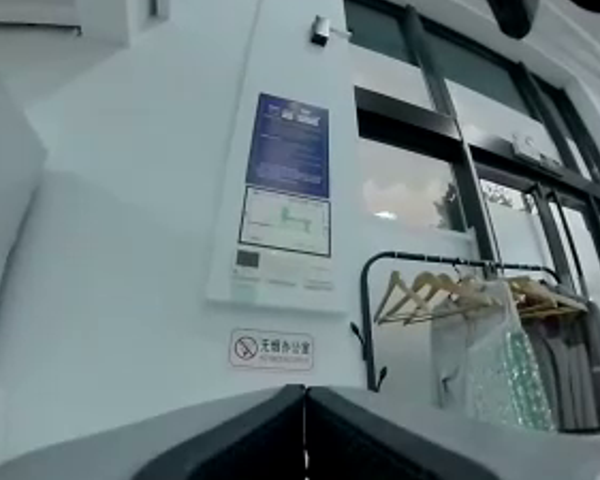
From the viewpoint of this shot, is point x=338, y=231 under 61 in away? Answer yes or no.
yes
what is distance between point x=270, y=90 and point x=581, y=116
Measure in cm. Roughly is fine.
503 cm
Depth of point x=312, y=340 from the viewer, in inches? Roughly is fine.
38 in
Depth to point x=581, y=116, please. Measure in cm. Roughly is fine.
365 cm
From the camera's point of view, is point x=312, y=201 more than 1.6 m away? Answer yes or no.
no
